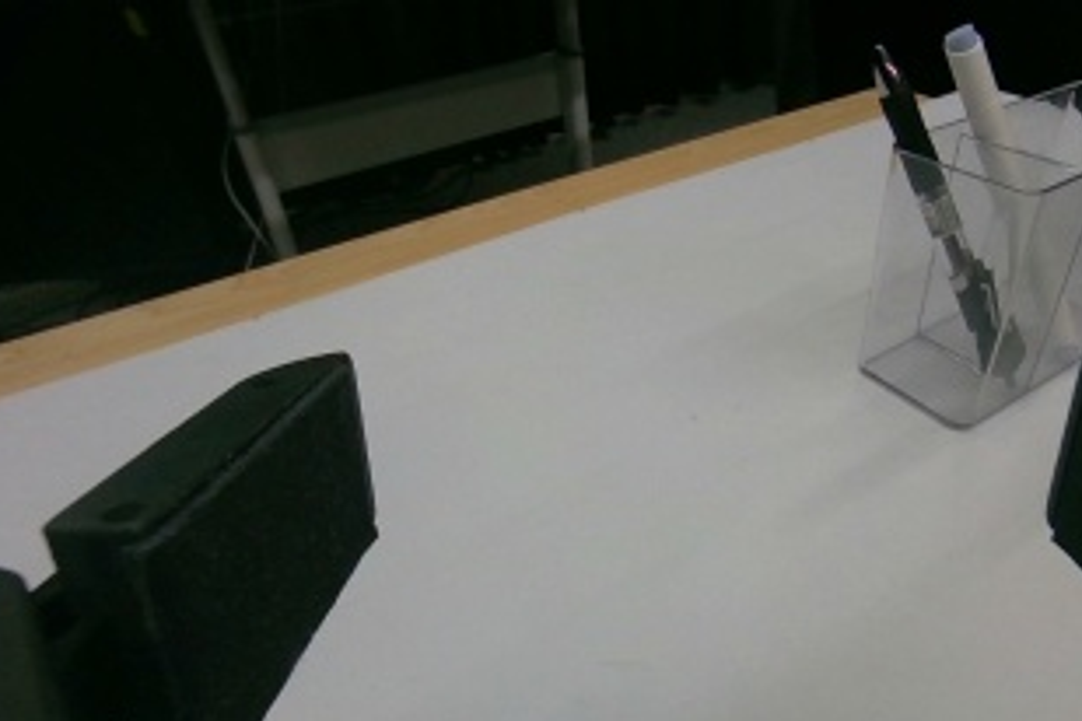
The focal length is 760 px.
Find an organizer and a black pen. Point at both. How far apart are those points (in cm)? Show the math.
Organizer: at (1069, 194), depth: about 25.3 cm
Black pen: at (971, 281), depth: about 27.7 cm
Difference across the image: about 3.4 cm
Depth difference = 27.7 - 25.3 = 2.4 cm
Straight-line distance = sqrt(difference across the image^2 + depth difference^2) = sqrt(3.4^2 + 2.4^2) = 4.2 cm
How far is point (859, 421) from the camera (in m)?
0.32
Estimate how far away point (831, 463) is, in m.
0.30
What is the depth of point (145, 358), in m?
0.37
